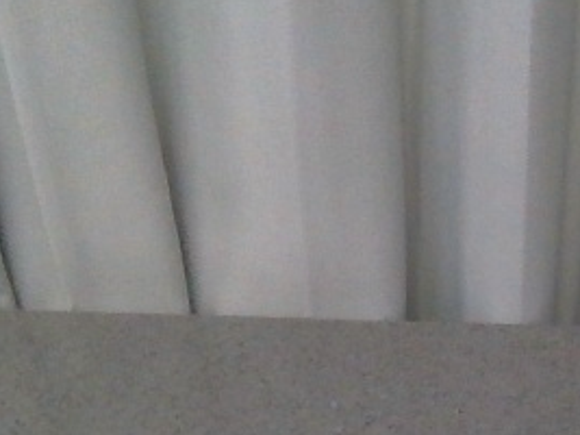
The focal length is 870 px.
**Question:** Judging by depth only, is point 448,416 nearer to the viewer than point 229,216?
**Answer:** Yes.

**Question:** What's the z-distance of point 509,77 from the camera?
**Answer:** About 595 millimeters.

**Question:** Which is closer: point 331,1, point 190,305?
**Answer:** Point 331,1.

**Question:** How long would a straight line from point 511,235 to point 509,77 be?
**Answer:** About 124 millimeters.

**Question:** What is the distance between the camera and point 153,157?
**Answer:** About 670 millimeters.

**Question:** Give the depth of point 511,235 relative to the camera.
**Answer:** About 648 millimeters.

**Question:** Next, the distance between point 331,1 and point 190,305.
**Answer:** About 280 millimeters.

